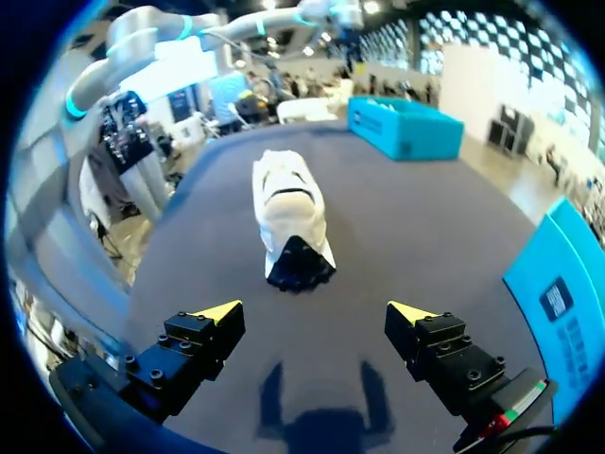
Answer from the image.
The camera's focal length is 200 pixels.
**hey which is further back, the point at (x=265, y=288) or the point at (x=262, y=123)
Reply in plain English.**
Seen from the camera, of the point at (x=265, y=288) and the point at (x=262, y=123) the further one is the point at (x=262, y=123).

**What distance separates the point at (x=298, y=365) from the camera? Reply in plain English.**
Relative to the camera, the point at (x=298, y=365) sits at a depth of 17.8 centimeters.

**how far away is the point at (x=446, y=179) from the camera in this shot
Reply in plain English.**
From the lens, the point at (x=446, y=179) is about 44.1 centimeters away.

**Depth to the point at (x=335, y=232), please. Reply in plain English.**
The picture puts the point at (x=335, y=232) at a depth of 32.1 centimeters.

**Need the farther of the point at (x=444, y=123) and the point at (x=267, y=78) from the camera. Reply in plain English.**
From the camera's viewpoint, the farther of the point at (x=444, y=123) and the point at (x=267, y=78) is the point at (x=267, y=78).

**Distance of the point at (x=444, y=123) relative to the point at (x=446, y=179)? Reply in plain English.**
The point at (x=446, y=179) and the point at (x=444, y=123) are 18.5 centimeters apart.

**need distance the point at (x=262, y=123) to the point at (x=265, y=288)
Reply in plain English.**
Straight-line distance, the point at (x=262, y=123) to the point at (x=265, y=288): 282.3 centimeters.

